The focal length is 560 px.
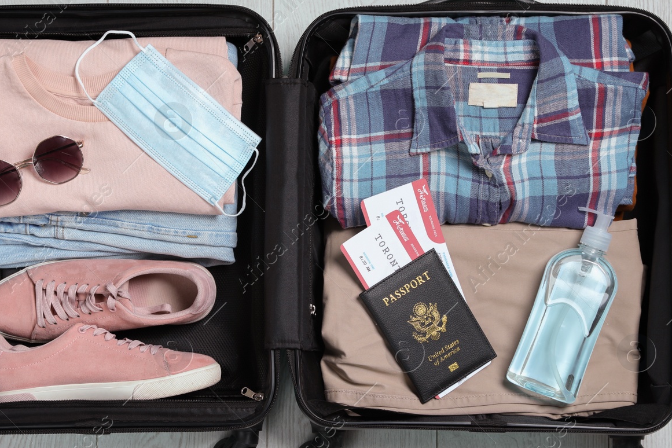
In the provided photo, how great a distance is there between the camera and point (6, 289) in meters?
0.86

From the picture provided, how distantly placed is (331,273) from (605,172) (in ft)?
1.40

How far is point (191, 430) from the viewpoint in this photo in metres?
0.79

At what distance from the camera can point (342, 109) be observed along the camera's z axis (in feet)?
2.78

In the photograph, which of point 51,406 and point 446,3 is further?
point 446,3

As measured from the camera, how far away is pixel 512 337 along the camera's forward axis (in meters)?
0.87

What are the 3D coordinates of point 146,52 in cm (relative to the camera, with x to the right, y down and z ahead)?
(-28, -26, 82)

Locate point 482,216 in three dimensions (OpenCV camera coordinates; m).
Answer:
(0.22, -0.01, 0.87)

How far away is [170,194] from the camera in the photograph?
810 millimetres

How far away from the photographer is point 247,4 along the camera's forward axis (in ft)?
3.40

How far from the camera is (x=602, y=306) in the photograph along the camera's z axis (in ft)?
2.84

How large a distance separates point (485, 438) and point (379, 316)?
14.1 inches

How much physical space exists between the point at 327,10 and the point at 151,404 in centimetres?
76

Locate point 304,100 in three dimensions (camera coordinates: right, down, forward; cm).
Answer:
(-5, -19, 84)

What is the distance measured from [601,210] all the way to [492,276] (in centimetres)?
19

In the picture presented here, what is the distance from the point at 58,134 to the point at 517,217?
2.28 ft

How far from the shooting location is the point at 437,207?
86cm

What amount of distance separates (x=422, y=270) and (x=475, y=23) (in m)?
0.38

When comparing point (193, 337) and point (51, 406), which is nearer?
point (51, 406)

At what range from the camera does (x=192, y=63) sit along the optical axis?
2.71 ft
